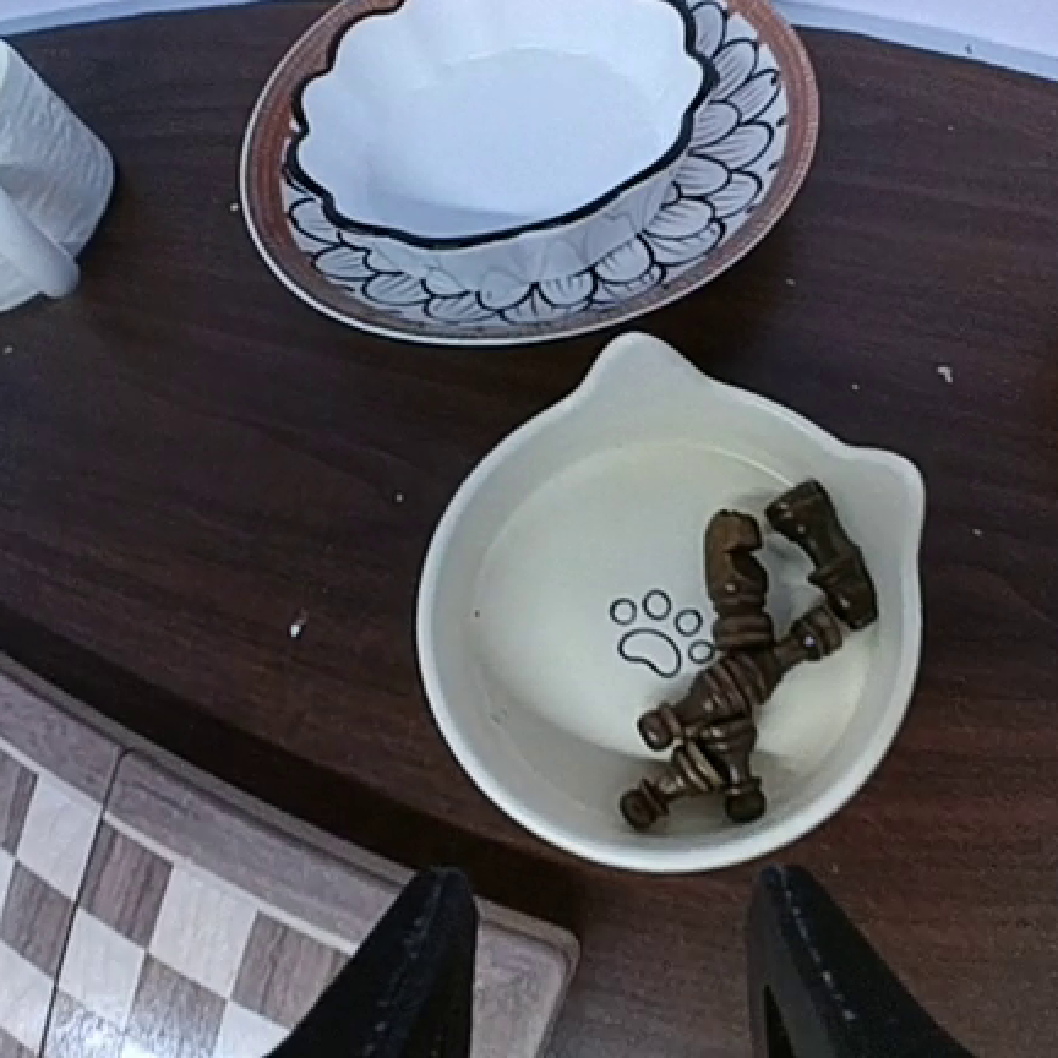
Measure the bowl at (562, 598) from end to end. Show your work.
Actual span ≈ 12.6 cm
Endpoints: (444, 515), (894, 731)
Apparent span = sqrt((894 - 444)^2 + (731 - 515)^2) = 499 px
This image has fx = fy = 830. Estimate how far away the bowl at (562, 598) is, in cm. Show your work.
Depth = focal length * actual span / apparent span = 830 * 12.6 / 499 = 21.0 cm
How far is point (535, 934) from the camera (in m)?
0.190
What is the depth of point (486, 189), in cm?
28.3
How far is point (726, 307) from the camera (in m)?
0.273
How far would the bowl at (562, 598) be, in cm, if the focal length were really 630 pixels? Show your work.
Depth = focal length * actual span / apparent span = 630 * 12.6 / 499 = 15.9 cm
